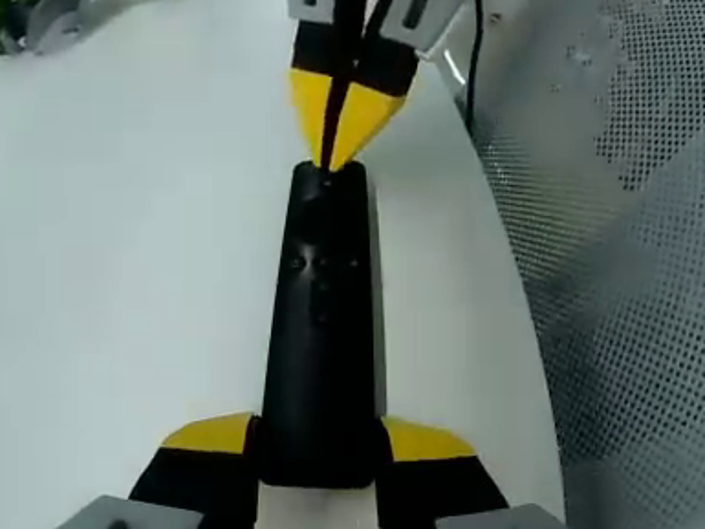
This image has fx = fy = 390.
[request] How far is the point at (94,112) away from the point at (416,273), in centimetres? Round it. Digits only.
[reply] 28
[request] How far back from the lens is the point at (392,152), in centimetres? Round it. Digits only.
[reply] 22
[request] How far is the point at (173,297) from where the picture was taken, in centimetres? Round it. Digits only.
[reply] 16
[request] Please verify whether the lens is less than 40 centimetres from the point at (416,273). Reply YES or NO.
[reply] YES
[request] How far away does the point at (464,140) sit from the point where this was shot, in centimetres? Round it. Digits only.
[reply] 24
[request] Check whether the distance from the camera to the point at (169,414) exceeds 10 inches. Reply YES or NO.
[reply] NO
